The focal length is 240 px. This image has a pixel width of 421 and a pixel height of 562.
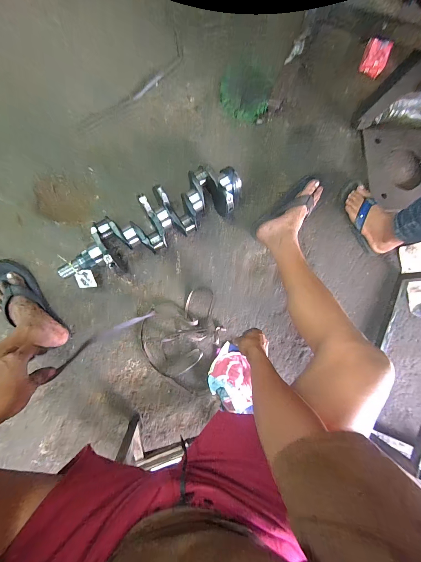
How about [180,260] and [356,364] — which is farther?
[180,260]

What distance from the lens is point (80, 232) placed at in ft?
2.361

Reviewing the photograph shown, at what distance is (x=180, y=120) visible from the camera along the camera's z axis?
0.794m

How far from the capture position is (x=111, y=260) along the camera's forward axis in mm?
599

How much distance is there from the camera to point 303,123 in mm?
852

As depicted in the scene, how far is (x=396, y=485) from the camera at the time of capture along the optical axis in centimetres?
22.8

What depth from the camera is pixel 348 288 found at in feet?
2.748

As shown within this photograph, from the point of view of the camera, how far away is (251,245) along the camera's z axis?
2.582 feet

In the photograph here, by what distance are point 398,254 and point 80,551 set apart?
3.592 feet

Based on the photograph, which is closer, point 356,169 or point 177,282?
point 177,282

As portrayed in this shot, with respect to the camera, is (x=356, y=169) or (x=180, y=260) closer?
(x=180, y=260)

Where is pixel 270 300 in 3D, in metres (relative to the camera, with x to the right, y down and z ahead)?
(0.197, 0.064, 0.785)

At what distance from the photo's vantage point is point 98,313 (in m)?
0.710

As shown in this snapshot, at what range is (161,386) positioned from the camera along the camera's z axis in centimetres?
72.2

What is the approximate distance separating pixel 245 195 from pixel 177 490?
761mm

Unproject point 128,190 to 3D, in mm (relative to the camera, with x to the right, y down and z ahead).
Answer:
(-256, -283, 749)

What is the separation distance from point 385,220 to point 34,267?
1095 millimetres

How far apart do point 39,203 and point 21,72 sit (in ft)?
1.336

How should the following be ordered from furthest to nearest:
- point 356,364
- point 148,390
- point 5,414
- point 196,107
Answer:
1. point 196,107
2. point 148,390
3. point 356,364
4. point 5,414

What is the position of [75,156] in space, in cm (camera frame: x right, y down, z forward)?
(-41.8, -38.5, 74.2)

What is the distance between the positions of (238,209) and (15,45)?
838 mm

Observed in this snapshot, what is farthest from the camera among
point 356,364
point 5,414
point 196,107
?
point 196,107

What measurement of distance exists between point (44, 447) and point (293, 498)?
73.5cm
